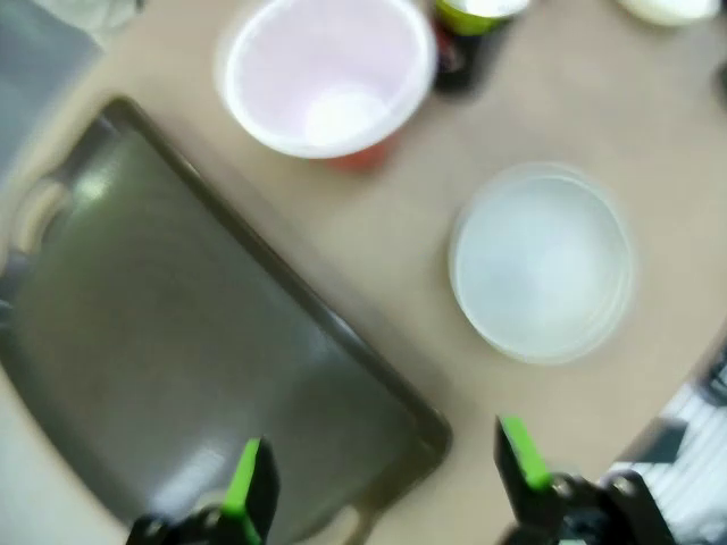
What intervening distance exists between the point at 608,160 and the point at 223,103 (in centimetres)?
30.0

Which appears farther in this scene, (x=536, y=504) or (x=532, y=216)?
(x=532, y=216)

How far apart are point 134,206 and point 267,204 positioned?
0.332 feet

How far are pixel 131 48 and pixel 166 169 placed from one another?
4.61 inches

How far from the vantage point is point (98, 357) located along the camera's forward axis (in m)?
0.274

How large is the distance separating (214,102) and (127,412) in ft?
0.797

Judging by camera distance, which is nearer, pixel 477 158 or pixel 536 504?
pixel 536 504

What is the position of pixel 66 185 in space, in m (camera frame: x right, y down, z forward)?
(-0.229, -0.076, 0.266)

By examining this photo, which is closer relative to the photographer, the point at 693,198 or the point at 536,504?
the point at 536,504

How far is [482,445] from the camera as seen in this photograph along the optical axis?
288mm

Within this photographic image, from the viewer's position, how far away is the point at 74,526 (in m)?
0.288

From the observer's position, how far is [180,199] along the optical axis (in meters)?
0.268

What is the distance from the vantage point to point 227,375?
0.906 feet

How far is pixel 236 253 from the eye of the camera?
27.0cm

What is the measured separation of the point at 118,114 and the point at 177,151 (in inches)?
2.54

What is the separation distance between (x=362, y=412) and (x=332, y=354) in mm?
48

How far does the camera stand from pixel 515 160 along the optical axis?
0.277 metres

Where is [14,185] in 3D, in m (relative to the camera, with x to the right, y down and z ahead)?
(-0.297, -0.084, 0.265)

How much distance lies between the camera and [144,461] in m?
0.280

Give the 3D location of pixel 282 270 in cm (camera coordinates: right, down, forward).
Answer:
(-4.8, -0.7, 26.9)

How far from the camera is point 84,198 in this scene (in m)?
0.267
